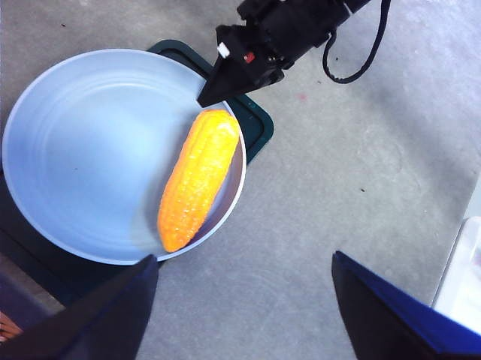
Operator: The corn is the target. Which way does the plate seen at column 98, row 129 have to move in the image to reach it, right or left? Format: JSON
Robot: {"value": "right"}
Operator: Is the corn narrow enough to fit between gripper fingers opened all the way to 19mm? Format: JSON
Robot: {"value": false}
